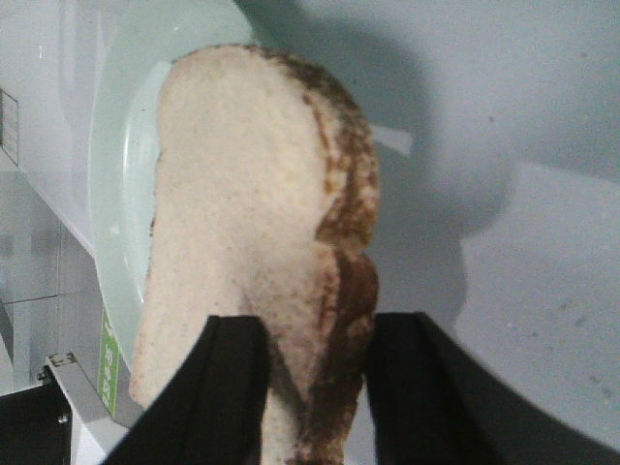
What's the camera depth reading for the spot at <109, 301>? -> The picture puts the spot at <109, 301> at a depth of 265 mm.
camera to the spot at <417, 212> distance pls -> From the viewpoint of this photo, the spot at <417, 212> is 135 mm away.
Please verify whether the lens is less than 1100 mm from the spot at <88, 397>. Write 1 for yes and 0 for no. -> 1
